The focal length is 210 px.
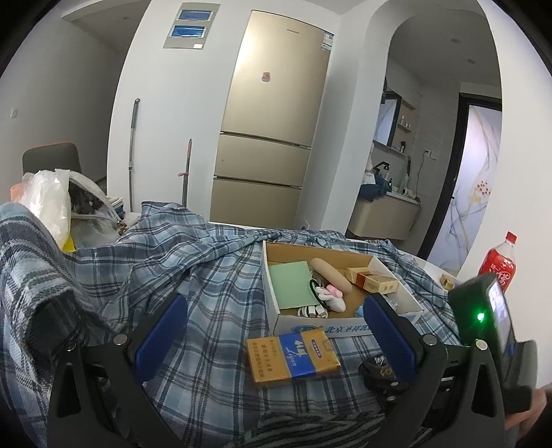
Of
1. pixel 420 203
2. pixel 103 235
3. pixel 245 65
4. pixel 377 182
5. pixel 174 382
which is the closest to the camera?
pixel 174 382

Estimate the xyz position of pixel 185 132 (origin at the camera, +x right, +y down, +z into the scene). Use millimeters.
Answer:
(-672, -742, 1351)

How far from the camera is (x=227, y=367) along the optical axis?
17.8 cm

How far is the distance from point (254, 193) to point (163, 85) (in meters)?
1.131

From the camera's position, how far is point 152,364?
6.1cm

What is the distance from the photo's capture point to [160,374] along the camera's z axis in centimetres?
14.7

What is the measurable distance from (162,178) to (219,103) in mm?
720

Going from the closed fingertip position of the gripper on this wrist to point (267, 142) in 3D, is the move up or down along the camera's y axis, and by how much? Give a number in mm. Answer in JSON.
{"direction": "up", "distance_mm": 529}

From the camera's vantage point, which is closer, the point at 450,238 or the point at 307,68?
the point at 307,68

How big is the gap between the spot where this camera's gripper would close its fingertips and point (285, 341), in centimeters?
10.6

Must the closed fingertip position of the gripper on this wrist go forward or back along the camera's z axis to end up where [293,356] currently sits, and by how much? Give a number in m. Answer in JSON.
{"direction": "forward", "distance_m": 0.053}

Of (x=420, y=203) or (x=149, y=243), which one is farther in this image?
(x=420, y=203)

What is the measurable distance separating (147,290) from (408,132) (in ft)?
8.398

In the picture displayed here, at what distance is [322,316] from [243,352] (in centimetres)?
11.5

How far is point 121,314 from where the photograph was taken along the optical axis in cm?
14.8

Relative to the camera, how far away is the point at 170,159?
1.404m

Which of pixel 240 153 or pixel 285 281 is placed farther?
pixel 240 153

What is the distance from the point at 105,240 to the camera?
0.883ft

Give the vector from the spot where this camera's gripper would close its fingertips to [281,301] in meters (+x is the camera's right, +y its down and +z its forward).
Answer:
(0.007, 0.061, 0.152)

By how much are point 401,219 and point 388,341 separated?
194.9 cm

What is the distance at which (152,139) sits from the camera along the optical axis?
4.238ft

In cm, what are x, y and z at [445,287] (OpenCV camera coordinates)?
(45.0, 14.6, 41.8)

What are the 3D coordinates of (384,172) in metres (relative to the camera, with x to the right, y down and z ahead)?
(1.060, -0.585, 1.826)

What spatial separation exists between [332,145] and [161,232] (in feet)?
4.508

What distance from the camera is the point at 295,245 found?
0.385 meters

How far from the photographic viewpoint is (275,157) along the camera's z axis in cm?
113.3

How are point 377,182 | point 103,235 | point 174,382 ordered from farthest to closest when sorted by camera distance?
1. point 377,182
2. point 103,235
3. point 174,382
